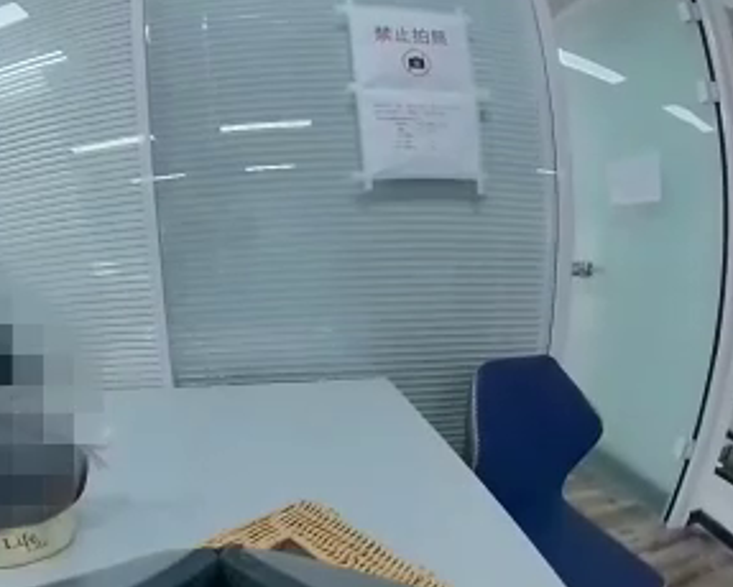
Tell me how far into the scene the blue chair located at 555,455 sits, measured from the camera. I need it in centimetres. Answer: roughly 96.0 centimetres
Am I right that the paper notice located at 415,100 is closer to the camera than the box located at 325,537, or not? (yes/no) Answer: no
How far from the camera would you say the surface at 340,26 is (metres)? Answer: roughly 0.961 metres
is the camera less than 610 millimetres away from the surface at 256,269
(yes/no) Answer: no
